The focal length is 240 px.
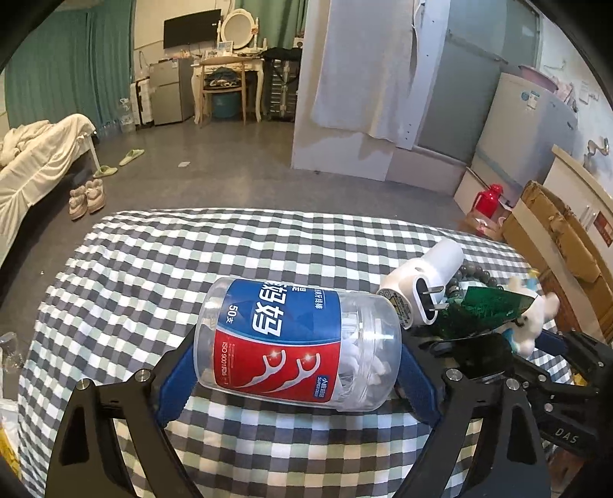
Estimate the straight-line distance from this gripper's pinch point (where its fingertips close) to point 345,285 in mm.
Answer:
65

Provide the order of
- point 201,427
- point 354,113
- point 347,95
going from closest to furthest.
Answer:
point 201,427 → point 347,95 → point 354,113

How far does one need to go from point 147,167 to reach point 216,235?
1.679m

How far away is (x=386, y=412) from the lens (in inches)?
4.65

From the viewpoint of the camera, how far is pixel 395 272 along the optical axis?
0.154 meters

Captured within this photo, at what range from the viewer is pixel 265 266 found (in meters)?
0.186

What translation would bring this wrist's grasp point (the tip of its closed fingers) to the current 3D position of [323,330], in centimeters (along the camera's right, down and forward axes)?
(1.1, -0.8, -4.0)

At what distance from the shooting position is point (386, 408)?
12.0cm

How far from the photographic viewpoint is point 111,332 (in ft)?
0.429

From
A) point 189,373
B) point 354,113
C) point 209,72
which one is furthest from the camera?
point 209,72

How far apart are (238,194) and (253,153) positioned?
0.560 m

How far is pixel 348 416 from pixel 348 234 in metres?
0.156

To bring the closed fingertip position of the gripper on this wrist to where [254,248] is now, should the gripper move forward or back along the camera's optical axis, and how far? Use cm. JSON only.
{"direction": "forward", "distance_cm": 6.6}

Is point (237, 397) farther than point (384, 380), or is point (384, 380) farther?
point (237, 397)

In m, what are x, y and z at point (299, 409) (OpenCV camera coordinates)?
(0.001, 0.084, 0.118)

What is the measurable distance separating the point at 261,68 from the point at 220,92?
1.497 ft

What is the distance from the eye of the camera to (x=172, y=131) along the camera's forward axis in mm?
1903

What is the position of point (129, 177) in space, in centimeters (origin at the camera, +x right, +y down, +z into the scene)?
(-117.9, -60.2, 127.0)

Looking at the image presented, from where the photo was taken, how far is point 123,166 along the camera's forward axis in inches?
54.50

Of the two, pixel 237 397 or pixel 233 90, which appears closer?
pixel 237 397

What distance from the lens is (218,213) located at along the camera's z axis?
23.0cm

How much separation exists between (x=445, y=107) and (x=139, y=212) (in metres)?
1.604

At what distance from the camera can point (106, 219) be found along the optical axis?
20.1cm

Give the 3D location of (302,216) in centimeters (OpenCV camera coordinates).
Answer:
(0.5, -4.7, 23.6)

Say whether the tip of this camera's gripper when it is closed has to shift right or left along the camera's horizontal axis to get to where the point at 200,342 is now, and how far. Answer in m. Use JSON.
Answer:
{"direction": "left", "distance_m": 0.040}

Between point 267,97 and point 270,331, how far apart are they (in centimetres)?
255.8

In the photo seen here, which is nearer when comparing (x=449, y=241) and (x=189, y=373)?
(x=189, y=373)
